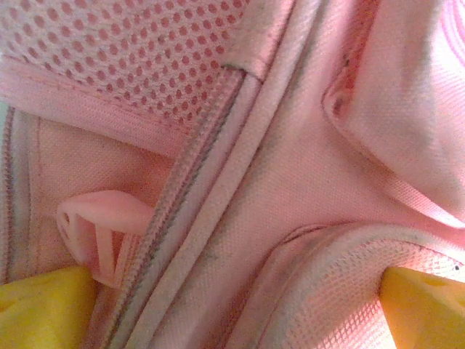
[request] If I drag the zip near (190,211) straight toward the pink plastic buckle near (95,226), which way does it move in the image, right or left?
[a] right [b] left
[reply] b
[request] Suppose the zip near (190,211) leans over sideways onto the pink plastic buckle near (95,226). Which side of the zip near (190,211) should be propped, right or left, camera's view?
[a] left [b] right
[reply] a
